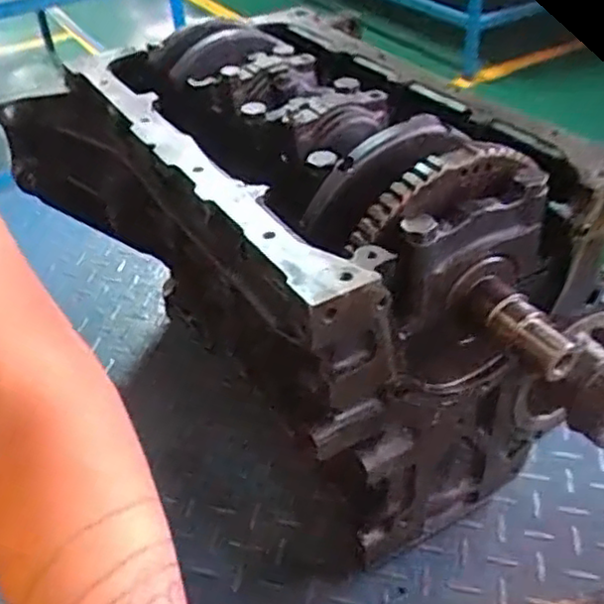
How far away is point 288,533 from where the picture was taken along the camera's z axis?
0.53 metres

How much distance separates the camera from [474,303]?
38.5 centimetres

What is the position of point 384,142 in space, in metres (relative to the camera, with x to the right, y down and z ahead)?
(0.049, -0.094, 0.408)

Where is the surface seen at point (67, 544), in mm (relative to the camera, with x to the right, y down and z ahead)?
(-92, 96, 263)

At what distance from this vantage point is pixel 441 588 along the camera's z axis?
0.50 m

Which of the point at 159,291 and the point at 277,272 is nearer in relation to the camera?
the point at 277,272

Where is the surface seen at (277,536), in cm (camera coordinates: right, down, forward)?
(-2.0, 18.5, 53.0)

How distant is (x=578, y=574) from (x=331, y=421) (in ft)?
0.85

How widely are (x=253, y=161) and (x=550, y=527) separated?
0.37 meters

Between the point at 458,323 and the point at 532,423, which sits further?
the point at 532,423

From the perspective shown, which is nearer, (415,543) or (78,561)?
(78,561)

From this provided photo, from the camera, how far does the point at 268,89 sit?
0.51m

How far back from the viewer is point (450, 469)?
49.3 cm

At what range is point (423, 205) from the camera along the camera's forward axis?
1.179 feet

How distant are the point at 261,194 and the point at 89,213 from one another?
1.084ft

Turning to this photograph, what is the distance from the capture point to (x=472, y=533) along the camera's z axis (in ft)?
1.76

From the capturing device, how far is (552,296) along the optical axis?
1.426 feet

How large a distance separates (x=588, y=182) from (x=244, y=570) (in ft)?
1.20

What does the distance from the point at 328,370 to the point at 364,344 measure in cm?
2.4

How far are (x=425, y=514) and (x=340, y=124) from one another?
11.36 inches

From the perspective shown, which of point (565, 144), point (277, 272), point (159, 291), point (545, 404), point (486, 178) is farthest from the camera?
point (159, 291)

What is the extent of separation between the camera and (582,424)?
1.520 feet

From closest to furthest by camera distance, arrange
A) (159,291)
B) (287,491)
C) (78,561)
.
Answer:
(78,561)
(287,491)
(159,291)
